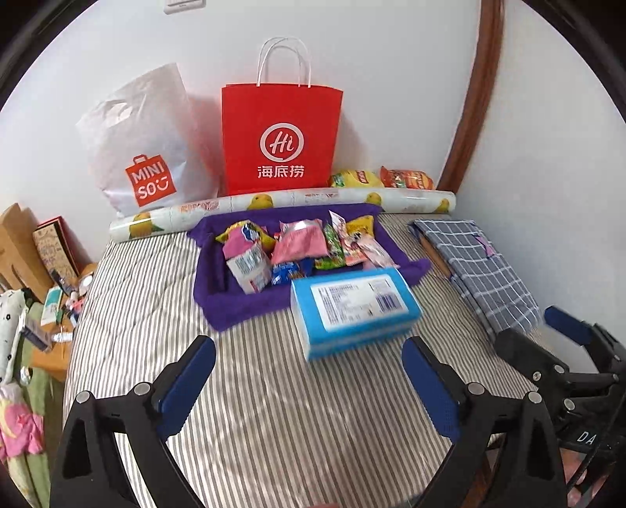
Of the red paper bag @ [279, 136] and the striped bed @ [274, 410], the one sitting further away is the red paper bag.
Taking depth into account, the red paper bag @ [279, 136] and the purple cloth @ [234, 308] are 12.8 inches apart.
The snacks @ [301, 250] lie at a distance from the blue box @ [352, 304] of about 4.7 inches.
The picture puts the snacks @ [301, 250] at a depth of 14.0 inches.
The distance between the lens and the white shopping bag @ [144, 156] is 12.6 inches.
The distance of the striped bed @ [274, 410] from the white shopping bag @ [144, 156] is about 17.7 inches.
